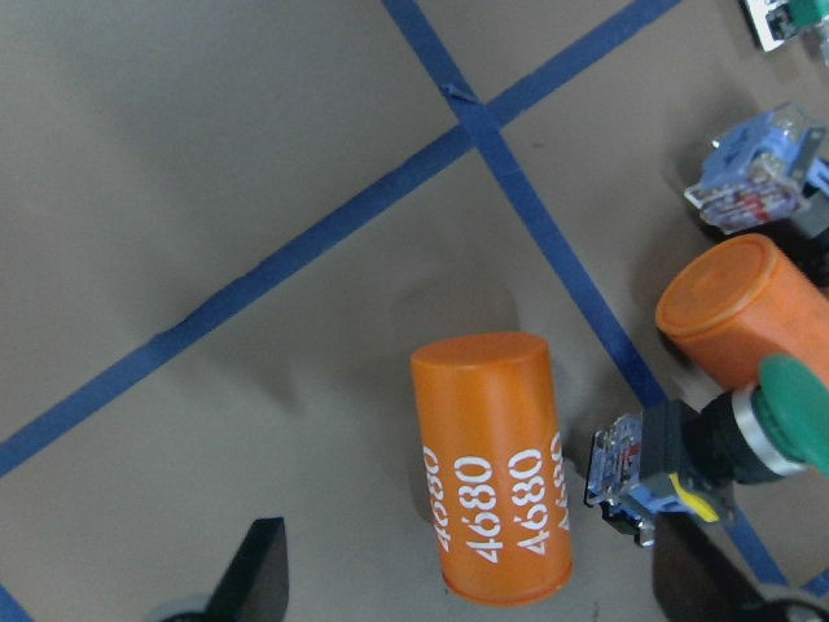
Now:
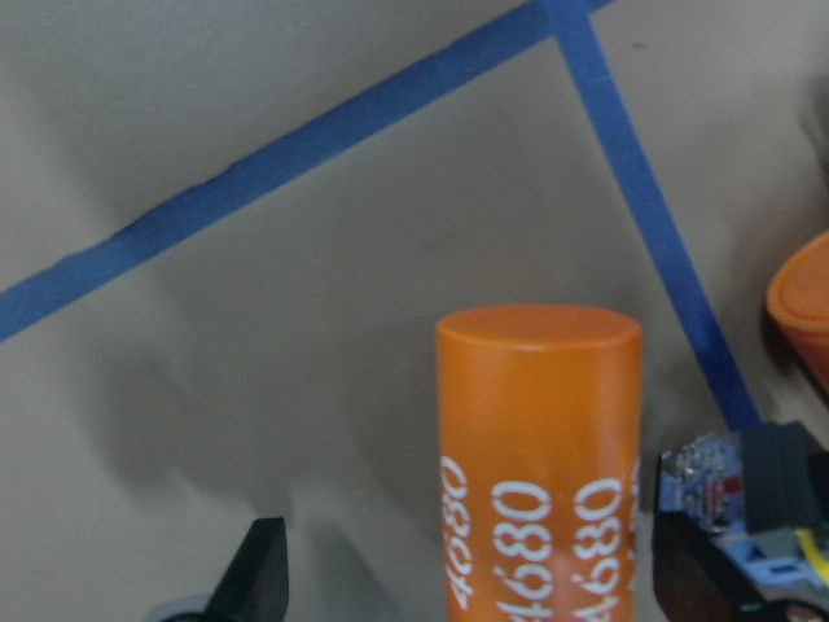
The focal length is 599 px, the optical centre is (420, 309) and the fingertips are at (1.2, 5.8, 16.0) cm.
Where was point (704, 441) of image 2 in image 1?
[621, 420]
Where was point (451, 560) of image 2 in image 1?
[435, 518]
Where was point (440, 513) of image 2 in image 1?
[427, 487]
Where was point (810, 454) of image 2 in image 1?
[685, 420]
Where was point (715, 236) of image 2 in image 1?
[616, 271]
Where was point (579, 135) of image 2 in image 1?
[502, 212]
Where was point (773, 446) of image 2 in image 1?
[661, 417]
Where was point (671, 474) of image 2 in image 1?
[600, 447]
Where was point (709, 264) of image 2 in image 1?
[614, 292]
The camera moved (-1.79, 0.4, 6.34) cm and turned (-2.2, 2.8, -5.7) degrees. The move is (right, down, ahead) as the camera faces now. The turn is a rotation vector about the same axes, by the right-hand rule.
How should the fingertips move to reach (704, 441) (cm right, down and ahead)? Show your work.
Match in image 1: (621, 420)
Lens distortion: small
Corrected for the turn = (621, 420) rotated by (2.2, -2.8, 5.7) degrees = (577, 412)
Parallax in x = 577 - 704 = -127 px
Pixels from centre = 577 - 420 = 157 px
Depth = (focal length * move right - pixels from centre * move ahead) / parallax = (599 * (-1.79) - 157 * 6.34) / (-127) = (-1072.21 - 995.38) / (-127) = -2067.59 / (-127) = 16.3 cm
Right of the camera = (x - centre x) * depth / focal length = (704 - 420) * 16.3 / 599 = 7.7 cm
Down from the camera = (y - centre y) * depth / focal length = (441 - 309) * 16.3 / 599 = 3.6 cm
Offset = (right, down, depth) - fingertips = (7.7, 3.6, 16.3) - (1.2, 5.8, 16.0) = (6.5, -2.2, 0.3) cm
If I closed now, would that point be between the fingertips? no
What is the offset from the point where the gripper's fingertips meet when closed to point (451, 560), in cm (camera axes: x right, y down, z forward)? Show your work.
Match in image 1: (435, 518)
Lens distortion: small
Corrected for the turn = (435, 518) rotated by (2.2, -2.8, 5.7) degrees = (386, 492)
Parallax in y = 492 - 560 = -68 px
Pixels from centre = 492 - 309 = 183 px
Depth = (focal length * move down - pixels from centre * move ahead) / parallax = (599 * 0.4 - 183 * 6.34) / (-68) = (239.6 - 1160.22) / (-68) = -920.62 / (-68) = 13.5 cm
Right of the camera = (x - centre x) * depth / focal length = (451 - 420) * 13.5 / 599 = 0.7 cm
Down from the camera = (y - centre y) * depth / focal length = (560 - 309) * 13.5 / 599 = 5.7 cm
Offset = (right, down, depth) - fingertips = (0.7, 5.7, 13.5) - (1.2, 5.8, 16.0) = (-0.5, -0.1, -2.5) cm
If I closed now, would that point be between the fingertips? maybe
